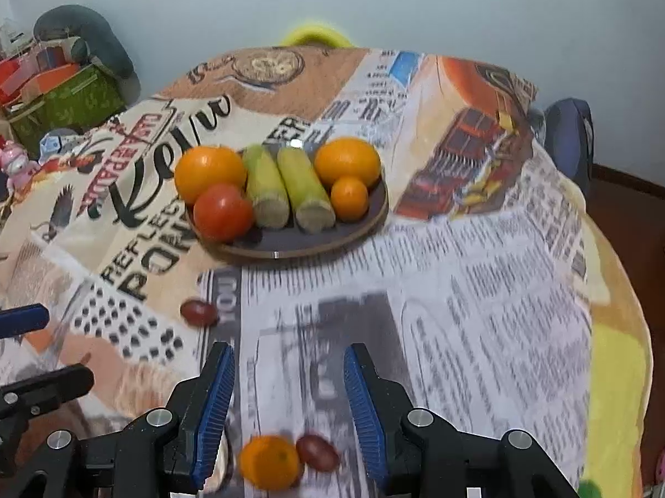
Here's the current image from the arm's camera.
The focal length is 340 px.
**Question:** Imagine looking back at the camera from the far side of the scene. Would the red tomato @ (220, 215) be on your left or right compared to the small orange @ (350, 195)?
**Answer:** right

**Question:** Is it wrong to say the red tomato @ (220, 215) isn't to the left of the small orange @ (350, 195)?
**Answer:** yes

